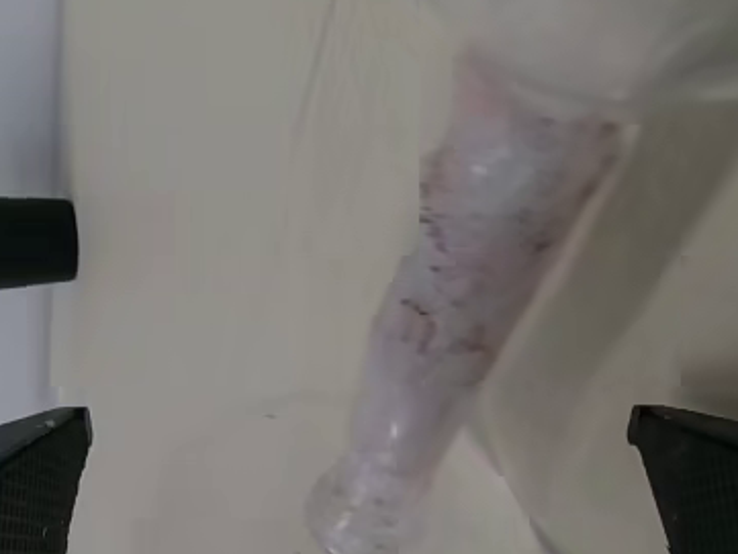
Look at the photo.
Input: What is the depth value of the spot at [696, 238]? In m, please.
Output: About 0.105 meters
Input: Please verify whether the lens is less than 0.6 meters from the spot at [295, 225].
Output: Yes
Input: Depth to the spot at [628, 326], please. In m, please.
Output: About 0.109 meters
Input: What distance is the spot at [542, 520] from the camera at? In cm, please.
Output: About 12.3 centimeters
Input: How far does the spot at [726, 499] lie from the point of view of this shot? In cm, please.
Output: About 8.3 centimeters
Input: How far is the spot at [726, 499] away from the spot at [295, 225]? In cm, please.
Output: About 16.7 centimeters
